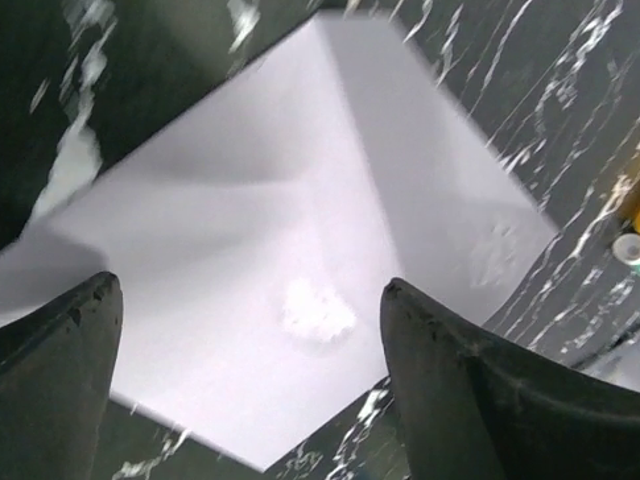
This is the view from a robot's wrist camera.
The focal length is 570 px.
In terms of distance to the camera, which is greater: the surface at (259, 166) or the surface at (15, 77)? The more distant is the surface at (259, 166).
depth of the surface at (160, 426) relative to the surface at (164, 20), how much more That's about 103 mm.
how far away is the surface at (15, 77) from the surface at (294, 344) It comes to 159 mm.
Is the surface at (519, 332) more than 200 mm from where the picture was taken? yes
Work out how far the surface at (89, 430) is from the camera's viewpoint. The camera is 118 mm from the surface at (89, 430).
i need the depth for the surface at (294, 344) Roughly 235 mm.
Report the point-to-point distance between the surface at (259, 166) and the surface at (160, 426). The distance is about 118 mm.
